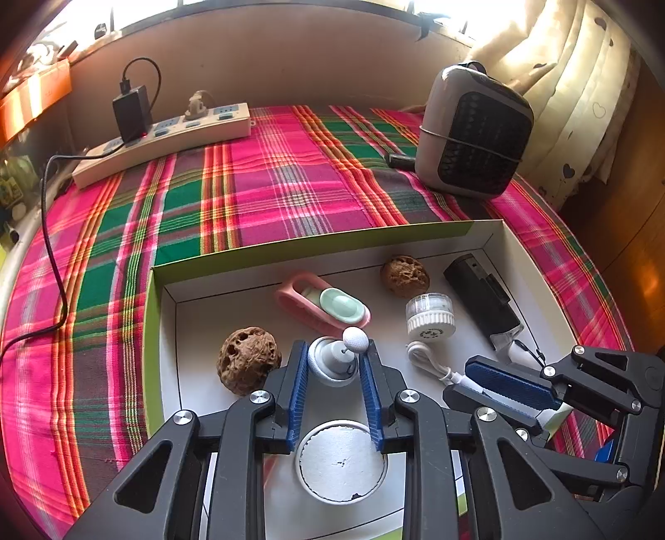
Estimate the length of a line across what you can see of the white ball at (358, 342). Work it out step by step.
Actual span: about 1.2 cm
Edges: (345, 329), (366, 350)
Span in the image = sqrt((366 - 345)^2 + (350 - 329)^2) = 30 px
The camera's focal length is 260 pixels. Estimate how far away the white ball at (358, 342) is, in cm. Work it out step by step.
Depth = focal length * actual span / span in the image = 260 * 1.2 / 30 = 10.4 cm
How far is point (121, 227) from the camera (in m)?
0.162
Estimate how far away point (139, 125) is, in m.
0.196
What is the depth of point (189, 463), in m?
0.049
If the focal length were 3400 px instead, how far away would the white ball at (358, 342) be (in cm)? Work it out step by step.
Depth = focal length * actual span / span in the image = 3400 * 1.2 / 30 = 136.0 cm
